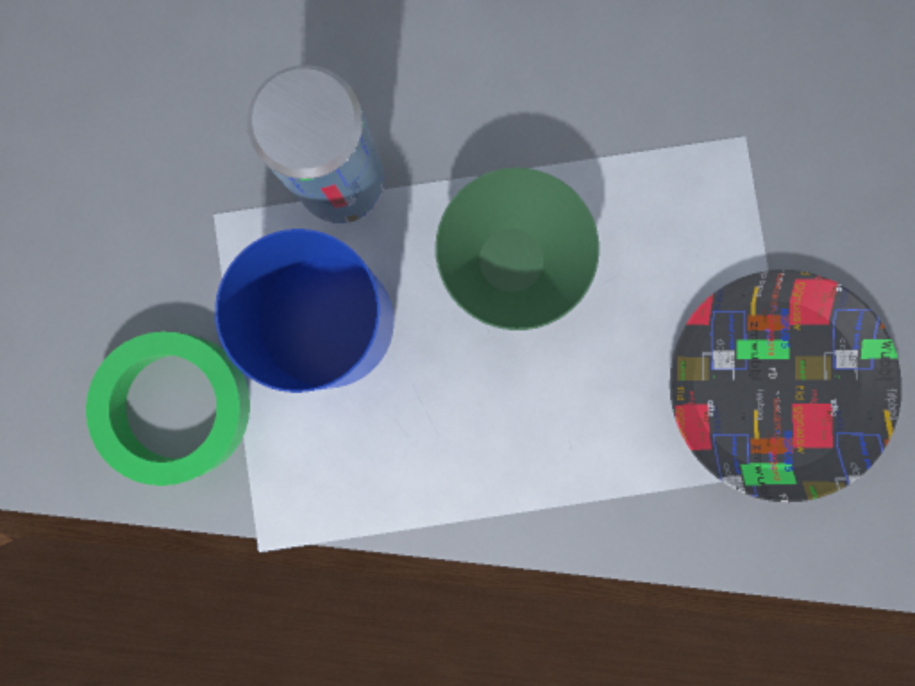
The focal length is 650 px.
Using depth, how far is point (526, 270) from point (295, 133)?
About 8 inches.

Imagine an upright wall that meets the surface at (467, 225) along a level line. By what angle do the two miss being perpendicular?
About 56°.

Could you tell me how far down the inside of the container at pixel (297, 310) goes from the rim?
About 3 inches.

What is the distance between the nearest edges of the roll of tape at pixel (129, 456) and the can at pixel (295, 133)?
About 5 inches.

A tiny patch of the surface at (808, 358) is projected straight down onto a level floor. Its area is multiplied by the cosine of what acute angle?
About 0°.

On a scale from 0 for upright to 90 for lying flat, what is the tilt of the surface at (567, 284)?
About 33°.

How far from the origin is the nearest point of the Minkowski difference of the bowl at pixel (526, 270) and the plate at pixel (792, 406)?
About 3 inches.

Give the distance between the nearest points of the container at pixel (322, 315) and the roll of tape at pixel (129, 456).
About 1 inch.

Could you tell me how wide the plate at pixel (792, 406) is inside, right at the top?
About 6 inches.

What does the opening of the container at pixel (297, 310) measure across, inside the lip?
About 4 inches.

